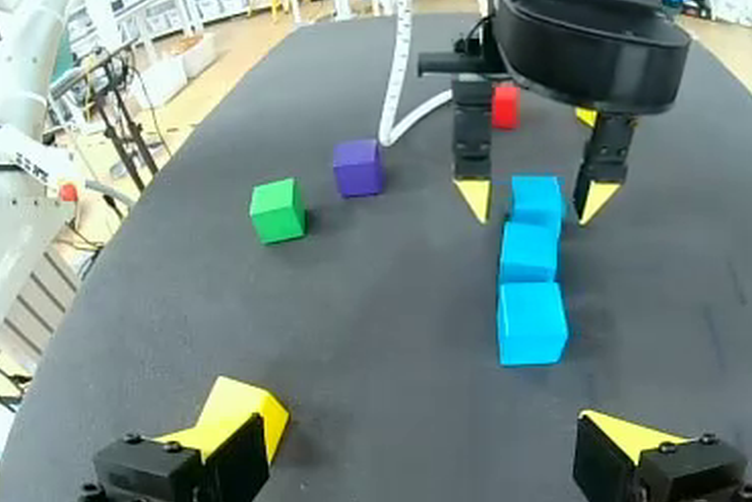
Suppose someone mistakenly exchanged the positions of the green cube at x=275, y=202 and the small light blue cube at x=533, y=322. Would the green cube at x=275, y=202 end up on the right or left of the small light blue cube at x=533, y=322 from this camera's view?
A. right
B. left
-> A. right
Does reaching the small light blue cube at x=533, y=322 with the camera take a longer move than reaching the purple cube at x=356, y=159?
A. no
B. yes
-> A. no
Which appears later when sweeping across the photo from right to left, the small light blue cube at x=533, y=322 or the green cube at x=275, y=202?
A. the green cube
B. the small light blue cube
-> A. the green cube
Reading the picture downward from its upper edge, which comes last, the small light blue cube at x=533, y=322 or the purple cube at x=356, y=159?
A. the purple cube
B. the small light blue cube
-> B. the small light blue cube
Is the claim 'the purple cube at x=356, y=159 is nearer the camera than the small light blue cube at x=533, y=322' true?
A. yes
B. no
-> B. no
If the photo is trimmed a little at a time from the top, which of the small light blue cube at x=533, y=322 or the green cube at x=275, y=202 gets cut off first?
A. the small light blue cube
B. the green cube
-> B. the green cube
